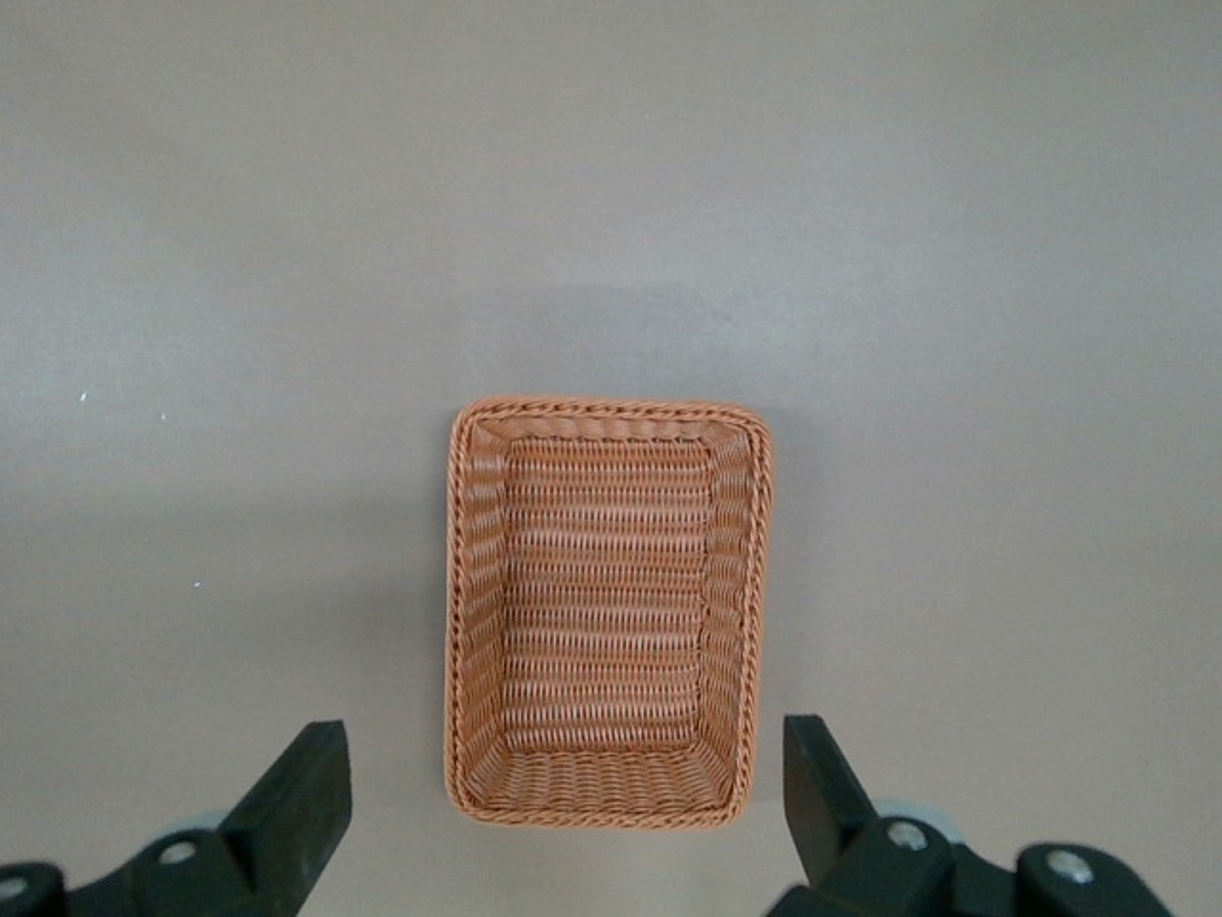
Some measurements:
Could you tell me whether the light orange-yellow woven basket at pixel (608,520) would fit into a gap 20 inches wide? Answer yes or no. Yes
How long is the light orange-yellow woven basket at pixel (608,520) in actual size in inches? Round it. Approximately 13 inches.
